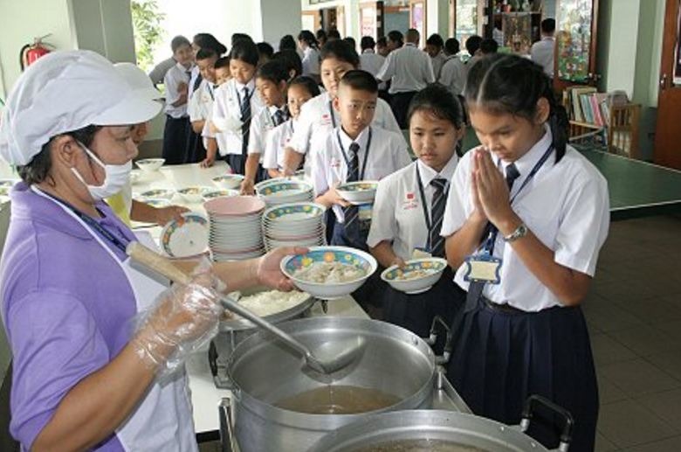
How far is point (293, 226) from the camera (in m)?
1.986
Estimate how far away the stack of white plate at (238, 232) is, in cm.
204.5
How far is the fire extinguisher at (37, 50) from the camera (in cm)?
428.3
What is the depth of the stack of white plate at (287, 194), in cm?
243.8
